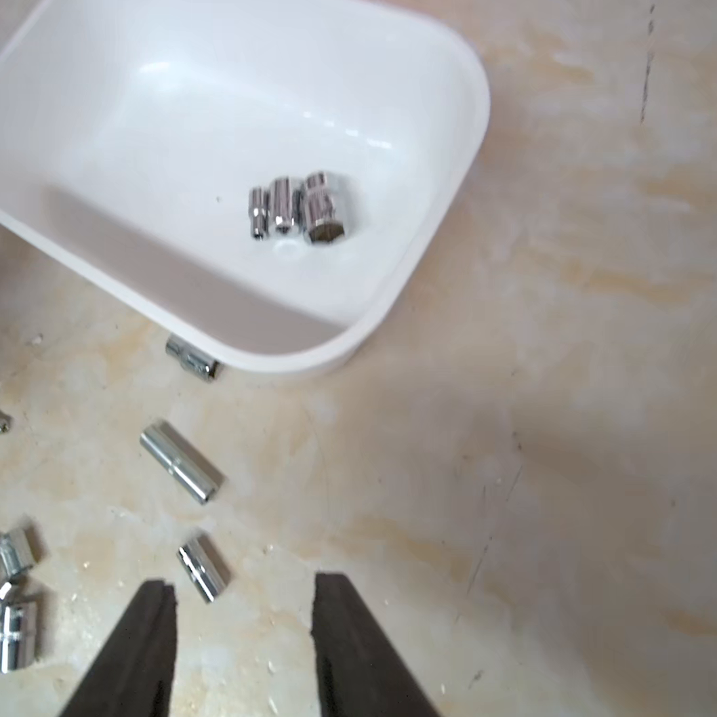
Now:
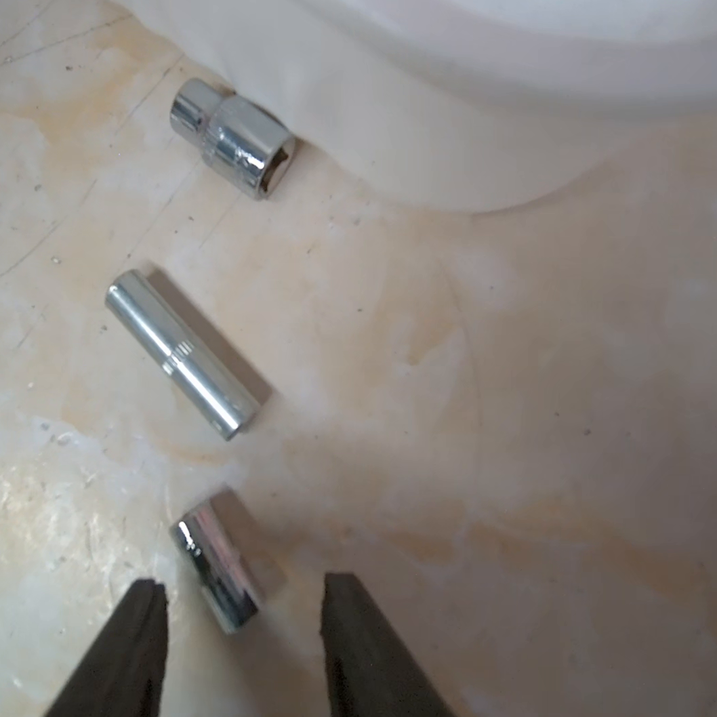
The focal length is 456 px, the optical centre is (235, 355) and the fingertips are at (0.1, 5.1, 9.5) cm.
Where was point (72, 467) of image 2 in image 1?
[127, 531]
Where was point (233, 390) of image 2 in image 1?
[203, 479]
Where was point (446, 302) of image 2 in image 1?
[305, 422]
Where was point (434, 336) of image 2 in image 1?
[301, 440]
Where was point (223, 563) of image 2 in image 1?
[204, 570]
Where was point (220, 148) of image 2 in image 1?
[188, 363]
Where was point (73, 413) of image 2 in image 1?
[126, 501]
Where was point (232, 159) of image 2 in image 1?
[194, 368]
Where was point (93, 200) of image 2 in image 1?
[131, 390]
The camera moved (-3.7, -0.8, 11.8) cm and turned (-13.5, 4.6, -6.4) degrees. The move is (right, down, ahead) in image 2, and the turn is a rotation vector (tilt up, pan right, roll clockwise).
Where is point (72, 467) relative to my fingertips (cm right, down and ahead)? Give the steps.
In image 1: (127, 531)
Lens distortion: small, but non-square pixels can throw off triangulation
Estimated depth ≈ 12.1 cm
Right of the camera ≈ -4.3 cm
Down from the camera ≈ 2.8 cm
From the fingertips = (right, down, depth) - fingertips = (-4.3, 2.8, 12.1) - (0.1, 5.1, 9.5) = (-4.4, -2.3, 2.6) cm
If I closed now, would that point be between the fingertips? no
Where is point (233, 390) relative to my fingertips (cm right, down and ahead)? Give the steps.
In image 1: (203, 479)
Lens distortion: small
Corrected for the turn = (203, 479) rotated by (13.5, -4.6, 6.4) degrees = (160, 363)
Shift in x = 160 - 233 = -73 px
Pixels from centre = 160 - 235 = -75 px
Depth = (focal length × move right - pixels from centre × move ahead) / shift = (456 × (-3.7) - (-75) × 11.8) / (-73) = (-1687.2 - (-885)) / (-73) = -802.2 / (-73) = 11.0 cm
Right of the camera = (x - centre x) × depth / focal length = (233 - 235) × 11.0 / 456 = 0.0 cm
Down from the camera = (y - centre y) × depth / focal length = (390 - 355) × 11.0 / 456 = 0.8 cm
From the fingertips = (right, down, depth) - fingertips = (0.0, 0.8, 11.0) - (0.1, 5.1, 9.5) = (-0.1, -4.3, 1.5) cm
If I closed now, would that point be between the fingertips? no
